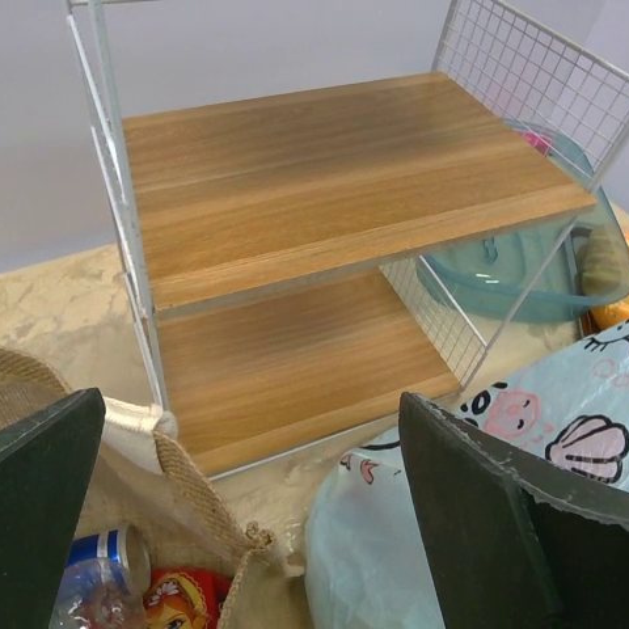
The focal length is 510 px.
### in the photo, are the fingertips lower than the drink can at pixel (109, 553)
no

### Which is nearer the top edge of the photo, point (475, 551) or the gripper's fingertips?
the gripper's fingertips

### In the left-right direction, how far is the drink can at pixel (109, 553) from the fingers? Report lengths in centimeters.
10 cm left

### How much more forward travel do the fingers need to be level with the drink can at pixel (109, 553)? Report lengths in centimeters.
2 cm

